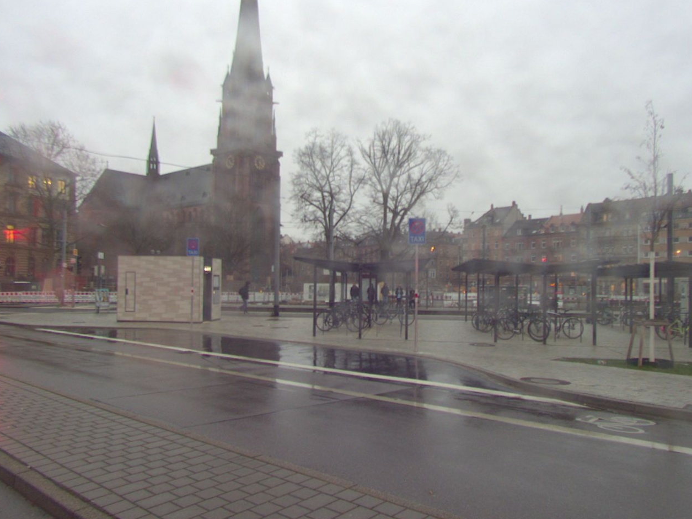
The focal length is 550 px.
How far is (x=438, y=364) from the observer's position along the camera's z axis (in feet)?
37.5

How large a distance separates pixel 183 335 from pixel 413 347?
11.8 m

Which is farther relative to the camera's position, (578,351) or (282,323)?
(282,323)

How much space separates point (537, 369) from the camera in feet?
35.1

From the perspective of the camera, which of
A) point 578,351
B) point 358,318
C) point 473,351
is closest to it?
point 473,351

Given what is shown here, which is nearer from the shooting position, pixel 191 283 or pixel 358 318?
pixel 358 318

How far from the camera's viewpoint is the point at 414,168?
6328cm

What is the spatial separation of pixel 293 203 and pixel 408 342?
158 ft

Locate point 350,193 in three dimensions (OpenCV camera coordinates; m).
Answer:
(0.55, -7.79, 67.45)

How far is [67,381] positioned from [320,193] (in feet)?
127

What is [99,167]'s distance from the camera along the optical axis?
68047 millimetres

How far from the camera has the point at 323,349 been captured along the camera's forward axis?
14126mm

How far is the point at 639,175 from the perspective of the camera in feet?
42.7

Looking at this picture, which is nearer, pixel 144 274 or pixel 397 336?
pixel 397 336

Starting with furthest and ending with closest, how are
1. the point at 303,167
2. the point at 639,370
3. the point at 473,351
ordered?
the point at 303,167 → the point at 473,351 → the point at 639,370

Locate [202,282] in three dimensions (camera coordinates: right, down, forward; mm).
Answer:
(-6147, 977, 23504)

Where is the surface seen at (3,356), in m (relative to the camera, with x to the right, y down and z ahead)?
(-7.43, 2.04, 11.90)

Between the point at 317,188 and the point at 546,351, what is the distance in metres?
54.8

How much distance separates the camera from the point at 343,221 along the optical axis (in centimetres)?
6420

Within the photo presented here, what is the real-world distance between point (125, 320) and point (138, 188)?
58.8 m

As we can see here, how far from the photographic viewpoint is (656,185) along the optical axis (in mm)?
12536

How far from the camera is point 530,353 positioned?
14.8m

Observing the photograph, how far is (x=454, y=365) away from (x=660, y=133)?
7194 mm
